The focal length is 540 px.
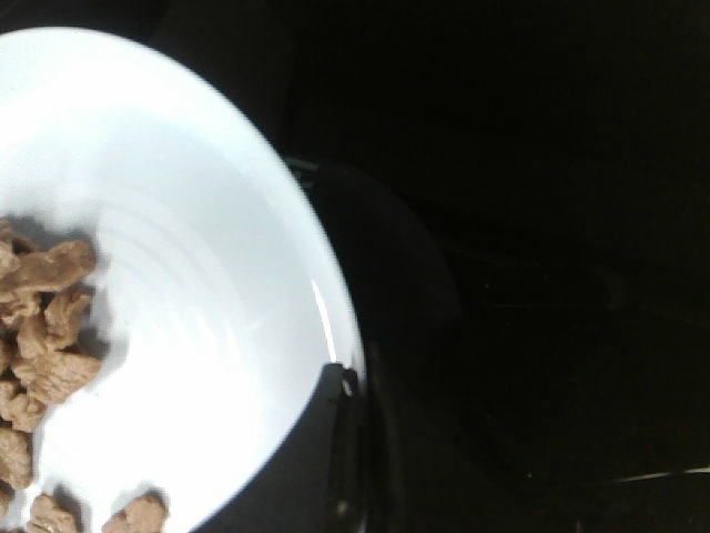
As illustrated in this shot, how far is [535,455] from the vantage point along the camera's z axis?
6.12 inches

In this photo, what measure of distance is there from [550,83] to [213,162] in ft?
0.329

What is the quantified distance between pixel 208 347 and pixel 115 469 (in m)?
0.048

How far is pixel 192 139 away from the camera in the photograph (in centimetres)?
13.6

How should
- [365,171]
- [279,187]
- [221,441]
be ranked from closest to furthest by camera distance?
1. [279,187]
2. [221,441]
3. [365,171]

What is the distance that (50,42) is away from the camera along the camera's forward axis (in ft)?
0.439

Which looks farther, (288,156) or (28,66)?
(288,156)

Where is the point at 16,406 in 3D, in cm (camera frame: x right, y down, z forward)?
(-9.6, 4.4, 15.7)

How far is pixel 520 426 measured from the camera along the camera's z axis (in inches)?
6.19

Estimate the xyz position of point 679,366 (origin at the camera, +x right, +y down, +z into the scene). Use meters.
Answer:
(0.087, 0.030, 0.145)

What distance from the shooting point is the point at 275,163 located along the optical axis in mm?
128

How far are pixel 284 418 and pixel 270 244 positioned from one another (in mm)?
43

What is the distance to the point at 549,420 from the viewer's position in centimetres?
15.5

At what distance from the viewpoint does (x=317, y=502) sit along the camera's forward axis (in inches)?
2.48

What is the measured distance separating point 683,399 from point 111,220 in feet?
0.538

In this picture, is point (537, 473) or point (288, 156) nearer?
point (537, 473)

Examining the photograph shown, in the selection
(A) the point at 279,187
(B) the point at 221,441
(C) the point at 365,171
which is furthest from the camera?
(C) the point at 365,171

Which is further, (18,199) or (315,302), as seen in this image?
(18,199)

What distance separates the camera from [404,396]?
0.264 feet

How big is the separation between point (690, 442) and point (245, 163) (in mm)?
134

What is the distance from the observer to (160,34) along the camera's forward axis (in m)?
0.216

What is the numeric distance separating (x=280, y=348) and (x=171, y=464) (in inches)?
2.01

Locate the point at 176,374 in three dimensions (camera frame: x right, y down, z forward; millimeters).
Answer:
(-49, 34, 156)
